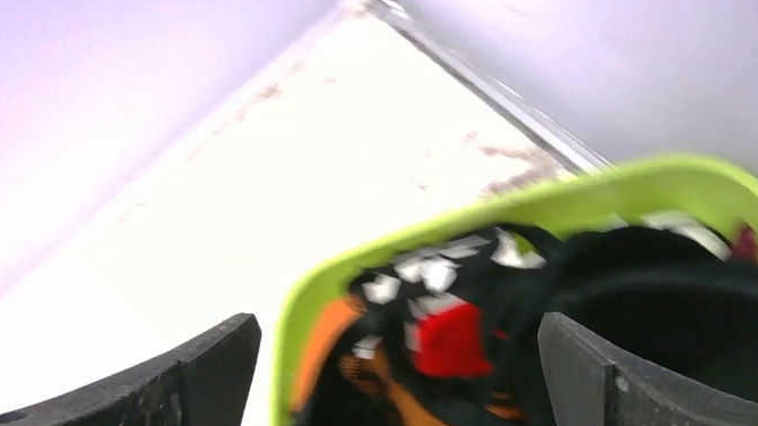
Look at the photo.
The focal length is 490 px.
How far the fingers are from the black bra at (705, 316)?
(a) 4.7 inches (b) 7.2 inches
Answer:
(b) 7.2 inches
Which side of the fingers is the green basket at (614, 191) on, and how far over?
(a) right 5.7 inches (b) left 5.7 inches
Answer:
(a) right 5.7 inches
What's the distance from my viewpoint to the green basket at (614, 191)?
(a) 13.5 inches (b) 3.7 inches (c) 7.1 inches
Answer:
(a) 13.5 inches
